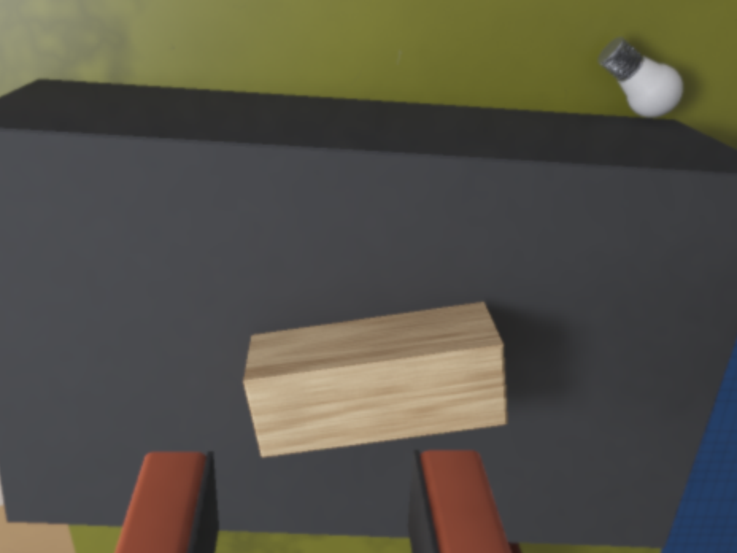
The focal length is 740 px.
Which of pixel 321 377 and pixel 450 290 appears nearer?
pixel 321 377

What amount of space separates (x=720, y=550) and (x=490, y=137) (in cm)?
130.9

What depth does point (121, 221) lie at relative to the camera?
22.2 cm

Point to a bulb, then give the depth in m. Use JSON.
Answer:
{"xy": [642, 78], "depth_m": 0.283}

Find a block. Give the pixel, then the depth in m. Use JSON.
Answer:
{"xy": [377, 380], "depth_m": 0.215}

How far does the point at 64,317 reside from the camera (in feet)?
0.766

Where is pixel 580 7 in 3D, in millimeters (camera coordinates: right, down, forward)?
(79, -100, 288)

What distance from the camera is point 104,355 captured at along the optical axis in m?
0.240

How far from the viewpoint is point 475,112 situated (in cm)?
28.8

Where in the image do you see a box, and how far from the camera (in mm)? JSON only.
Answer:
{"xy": [343, 224], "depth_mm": 227}

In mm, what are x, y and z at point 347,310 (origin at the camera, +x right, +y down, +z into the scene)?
(-7, 11, 239)

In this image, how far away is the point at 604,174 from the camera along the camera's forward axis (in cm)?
22.6

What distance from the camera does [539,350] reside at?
9.78 inches

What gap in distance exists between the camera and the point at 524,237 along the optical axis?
232mm

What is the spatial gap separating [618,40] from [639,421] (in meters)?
0.139

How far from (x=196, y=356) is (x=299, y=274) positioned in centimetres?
4.5

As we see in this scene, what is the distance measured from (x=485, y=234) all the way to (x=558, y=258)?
2.5 cm

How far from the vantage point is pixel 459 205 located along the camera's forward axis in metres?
0.227
